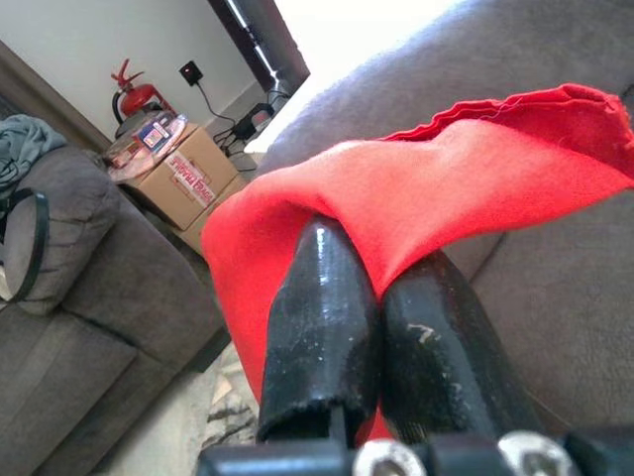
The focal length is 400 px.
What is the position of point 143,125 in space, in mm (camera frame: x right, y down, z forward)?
(-439, -271, 1011)

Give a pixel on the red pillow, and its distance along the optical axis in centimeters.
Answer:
(416, 189), 6.8 centimeters

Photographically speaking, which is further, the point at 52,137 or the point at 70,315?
the point at 52,137

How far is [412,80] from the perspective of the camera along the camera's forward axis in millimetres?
413

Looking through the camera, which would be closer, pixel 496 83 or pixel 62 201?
pixel 496 83

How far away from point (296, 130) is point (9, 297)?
0.65 meters

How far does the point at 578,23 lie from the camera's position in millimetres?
433

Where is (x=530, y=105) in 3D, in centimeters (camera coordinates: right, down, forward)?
(4.2, -2.5, 7.7)

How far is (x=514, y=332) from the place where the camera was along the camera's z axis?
1.163 ft

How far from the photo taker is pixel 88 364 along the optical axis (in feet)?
2.72

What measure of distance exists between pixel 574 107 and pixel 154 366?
1031 mm

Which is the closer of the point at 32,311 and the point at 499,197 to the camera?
the point at 499,197

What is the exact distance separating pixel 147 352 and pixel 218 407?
21.9 cm

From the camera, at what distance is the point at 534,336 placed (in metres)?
0.34

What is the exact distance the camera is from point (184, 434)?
0.97 meters

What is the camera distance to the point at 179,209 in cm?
106.6

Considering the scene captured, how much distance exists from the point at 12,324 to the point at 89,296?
137 mm

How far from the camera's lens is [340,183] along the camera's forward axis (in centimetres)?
7.2
